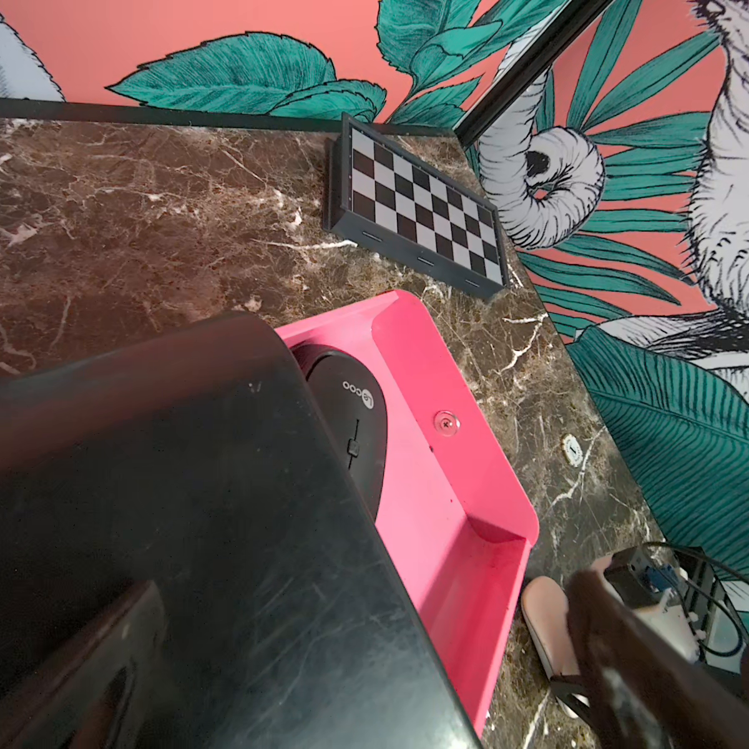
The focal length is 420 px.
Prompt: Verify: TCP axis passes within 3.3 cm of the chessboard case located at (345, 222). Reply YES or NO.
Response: YES.

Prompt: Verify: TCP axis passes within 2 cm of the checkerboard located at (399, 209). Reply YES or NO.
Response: NO.

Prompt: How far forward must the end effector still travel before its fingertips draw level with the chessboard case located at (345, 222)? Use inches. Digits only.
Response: 14.7

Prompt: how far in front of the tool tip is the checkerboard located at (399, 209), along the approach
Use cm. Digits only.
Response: 41.8

